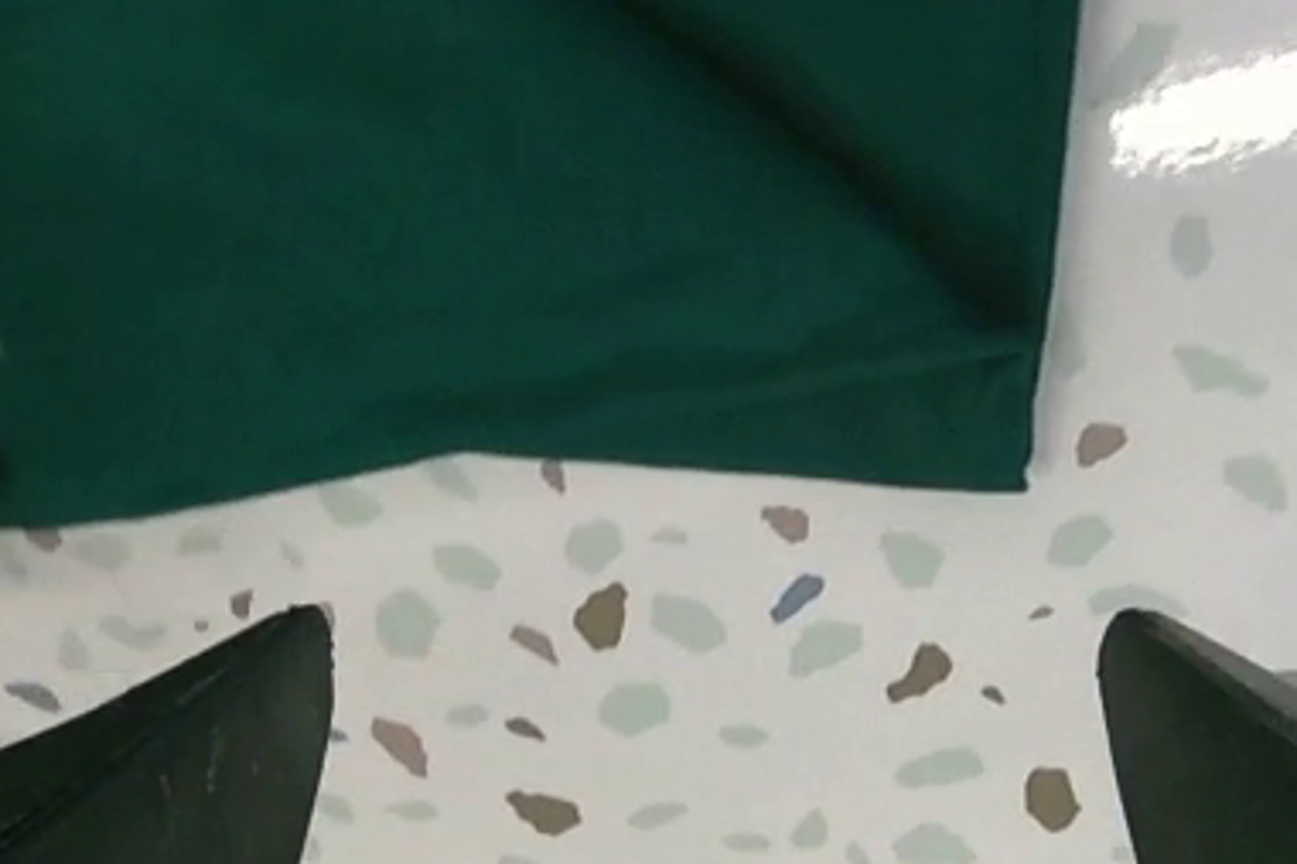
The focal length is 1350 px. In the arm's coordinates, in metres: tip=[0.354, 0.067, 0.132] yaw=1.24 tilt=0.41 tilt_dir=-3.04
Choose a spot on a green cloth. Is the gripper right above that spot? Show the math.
Green cloth: pixel (196, 66)
Going straight down, the gripper lands at: (828, 279)
Gap right in the picture ≈ -0.117 m
Gap up in the picture ≈ 0.035 m
Picture right, in the arm's axes = (cos(yaw), sin(yaw)) = (cos(1.24), sin(1.24)) = (0.325, 0.946)
Picture up, in the arm's axes = (-sin(yaw), cos(yaw)) = (-0.946, 0.325)
Move = gap right × picture right + gap up × picture up = -0.117 × (0.325, 0.946) + 0.035 × (-0.946, 0.325) = (-0.071, -0.099) m
Target = tip + move = (0.354, 0.067) + (-0.071, -0.099) = (0.283, -0.032) m
Length of the move = √((-0.071)² + (-0.099)²) = 0.122 m
Lined up (within 0.02 m)? 0.122 ≥ 0.02, so no
